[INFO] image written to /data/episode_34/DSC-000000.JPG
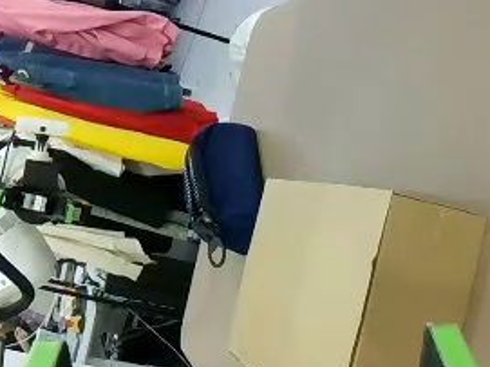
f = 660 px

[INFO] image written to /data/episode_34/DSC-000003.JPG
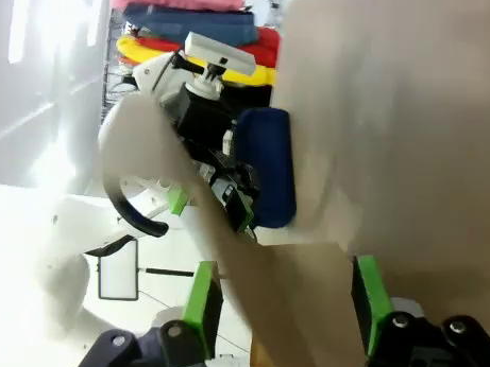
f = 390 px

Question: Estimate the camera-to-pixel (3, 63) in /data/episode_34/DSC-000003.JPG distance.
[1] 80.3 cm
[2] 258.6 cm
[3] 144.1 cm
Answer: 2

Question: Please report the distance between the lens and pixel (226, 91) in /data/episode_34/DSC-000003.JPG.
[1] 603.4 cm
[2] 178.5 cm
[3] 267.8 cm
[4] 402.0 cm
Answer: 2

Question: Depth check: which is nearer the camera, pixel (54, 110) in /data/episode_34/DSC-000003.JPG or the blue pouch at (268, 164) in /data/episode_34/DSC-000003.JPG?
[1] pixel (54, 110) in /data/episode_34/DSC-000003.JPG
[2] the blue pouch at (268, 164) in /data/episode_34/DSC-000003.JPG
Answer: 2

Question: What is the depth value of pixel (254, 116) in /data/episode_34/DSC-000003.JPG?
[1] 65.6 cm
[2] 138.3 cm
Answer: 1

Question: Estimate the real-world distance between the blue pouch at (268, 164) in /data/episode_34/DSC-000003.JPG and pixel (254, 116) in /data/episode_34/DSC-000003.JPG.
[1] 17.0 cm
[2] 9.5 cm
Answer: 2

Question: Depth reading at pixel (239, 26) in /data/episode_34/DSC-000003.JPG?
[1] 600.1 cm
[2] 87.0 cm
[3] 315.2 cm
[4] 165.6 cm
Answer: 4

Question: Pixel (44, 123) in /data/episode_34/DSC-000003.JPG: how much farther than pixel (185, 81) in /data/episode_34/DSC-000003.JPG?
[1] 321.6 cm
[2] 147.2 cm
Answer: 1

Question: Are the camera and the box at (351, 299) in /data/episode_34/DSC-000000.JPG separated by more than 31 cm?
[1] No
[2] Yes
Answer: 2

